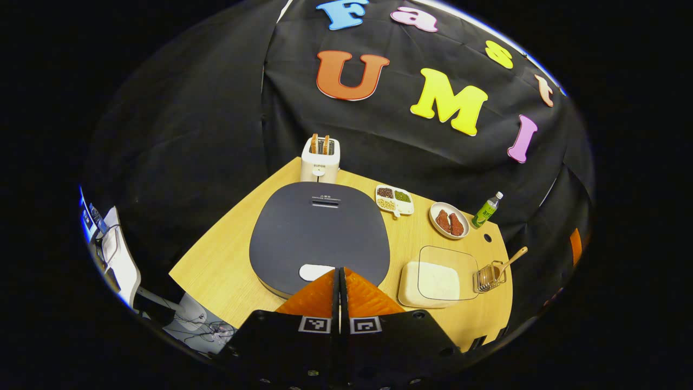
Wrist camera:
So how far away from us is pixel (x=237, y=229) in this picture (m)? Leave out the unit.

0.393

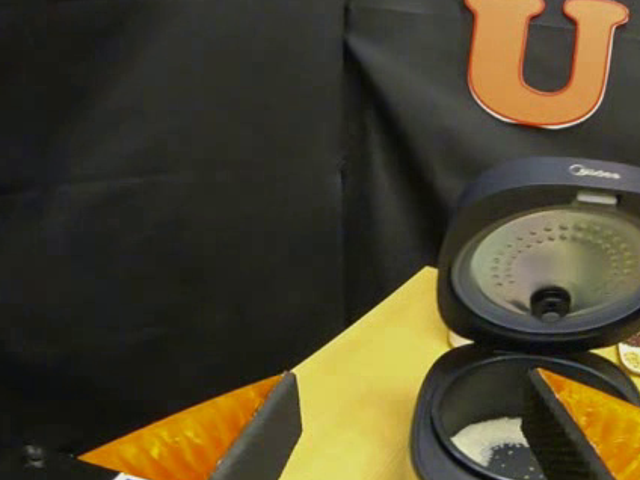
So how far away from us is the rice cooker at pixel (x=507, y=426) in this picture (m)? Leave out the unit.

0.443

